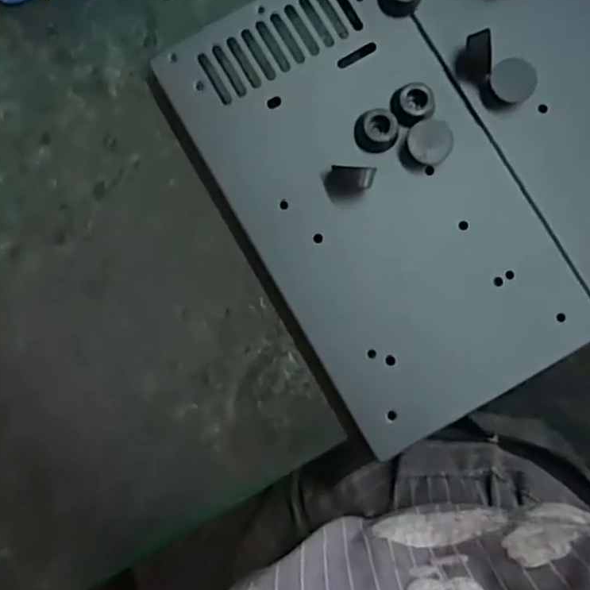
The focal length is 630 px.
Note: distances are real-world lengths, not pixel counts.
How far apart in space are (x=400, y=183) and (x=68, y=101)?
0.207m

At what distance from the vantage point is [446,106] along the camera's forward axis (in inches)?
14.52

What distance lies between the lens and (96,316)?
0.367m

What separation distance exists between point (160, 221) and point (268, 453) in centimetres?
15.0

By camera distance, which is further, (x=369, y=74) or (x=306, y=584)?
(x=369, y=74)

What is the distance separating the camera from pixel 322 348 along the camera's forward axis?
14.13 inches

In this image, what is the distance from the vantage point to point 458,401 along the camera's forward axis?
0.363 m

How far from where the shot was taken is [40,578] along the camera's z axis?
361mm

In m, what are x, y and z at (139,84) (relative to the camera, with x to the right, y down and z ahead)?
(-0.097, -0.130, 0.374)

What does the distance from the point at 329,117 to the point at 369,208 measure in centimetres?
5.9

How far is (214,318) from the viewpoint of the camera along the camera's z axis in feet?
1.224

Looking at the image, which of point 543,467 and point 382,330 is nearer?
point 382,330

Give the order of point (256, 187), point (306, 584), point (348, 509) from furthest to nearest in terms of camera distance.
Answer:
point (348, 509) → point (256, 187) → point (306, 584)

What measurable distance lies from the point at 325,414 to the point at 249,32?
23.0 centimetres

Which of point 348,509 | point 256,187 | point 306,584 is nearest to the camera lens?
point 306,584

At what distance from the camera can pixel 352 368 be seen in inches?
14.19

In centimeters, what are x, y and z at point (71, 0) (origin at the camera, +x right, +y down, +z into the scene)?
(-14.1, -18.6, 37.6)

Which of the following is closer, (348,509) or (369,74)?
(369,74)

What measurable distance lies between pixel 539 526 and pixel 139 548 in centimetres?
21.2

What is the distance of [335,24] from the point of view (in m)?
0.369

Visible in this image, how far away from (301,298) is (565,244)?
153 mm

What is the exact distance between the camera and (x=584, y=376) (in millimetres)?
593

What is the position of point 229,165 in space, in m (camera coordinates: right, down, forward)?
(-0.040, -0.076, 0.362)
